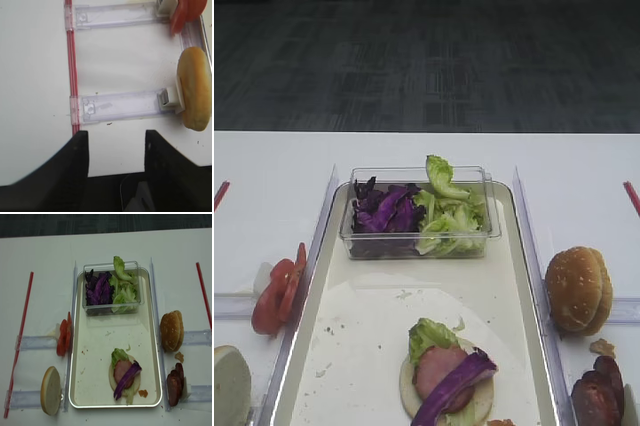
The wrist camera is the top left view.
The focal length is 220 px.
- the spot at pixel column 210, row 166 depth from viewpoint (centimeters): 28.2
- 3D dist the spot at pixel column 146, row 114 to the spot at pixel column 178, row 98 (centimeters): 5.8
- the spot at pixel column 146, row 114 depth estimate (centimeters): 29.2
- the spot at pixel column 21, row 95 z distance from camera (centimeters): 30.3
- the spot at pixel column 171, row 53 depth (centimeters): 30.6
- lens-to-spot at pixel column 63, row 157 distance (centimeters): 8.8
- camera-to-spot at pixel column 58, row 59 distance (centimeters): 30.9
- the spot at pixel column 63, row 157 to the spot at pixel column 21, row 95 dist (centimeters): 23.8
